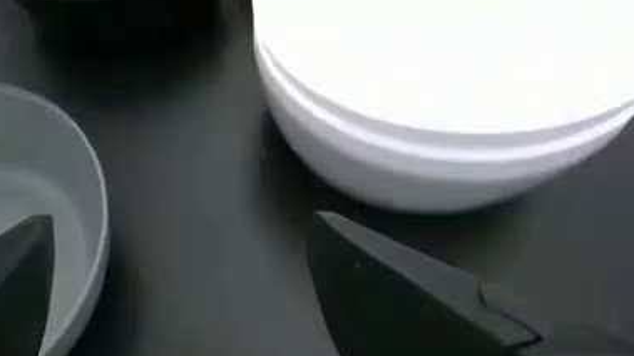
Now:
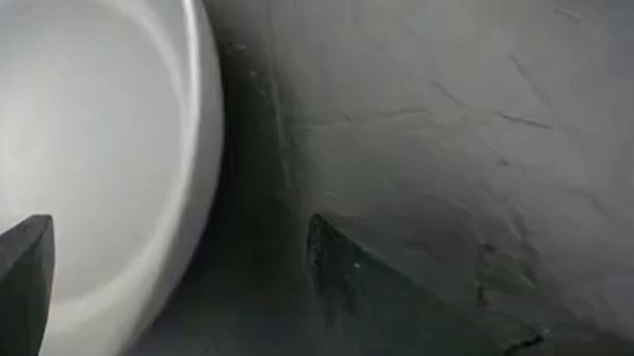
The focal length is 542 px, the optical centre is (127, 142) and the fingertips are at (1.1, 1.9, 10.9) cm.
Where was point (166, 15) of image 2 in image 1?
[85, 212]
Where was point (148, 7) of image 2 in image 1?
[73, 207]
